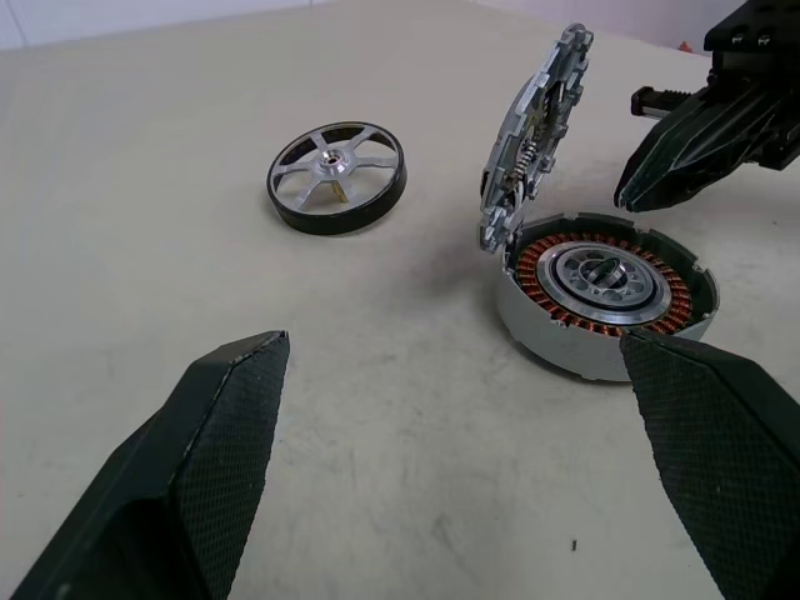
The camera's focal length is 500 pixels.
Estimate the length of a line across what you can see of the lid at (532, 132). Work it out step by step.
True size ≈ 7.5 cm
Edges: (485, 249), (576, 23)
Apparent size = √((576 − 485)² + (249 − 23)²) = 244 px
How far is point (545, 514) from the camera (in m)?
0.15
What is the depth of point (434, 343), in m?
0.21
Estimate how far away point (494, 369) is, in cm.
19.9
